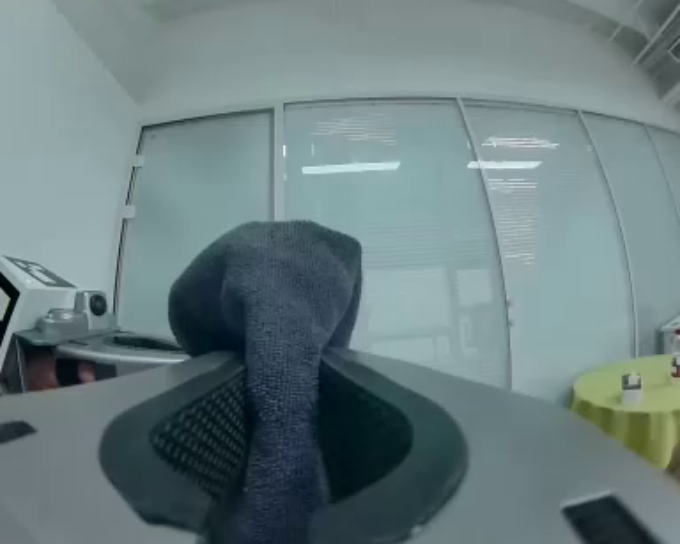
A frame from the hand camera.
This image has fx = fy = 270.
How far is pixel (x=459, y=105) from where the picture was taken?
Pixel (x=459, y=105) sits about 1.351 meters away.
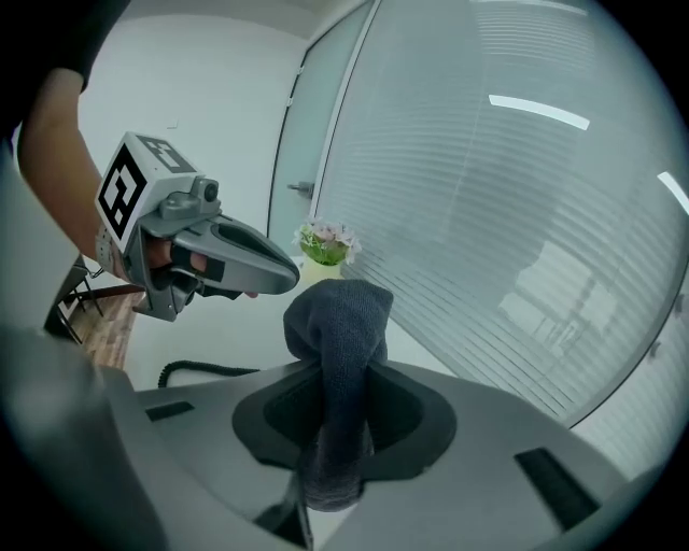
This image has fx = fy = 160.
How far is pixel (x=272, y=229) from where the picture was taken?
Pixel (x=272, y=229) sits about 1.390 meters away.
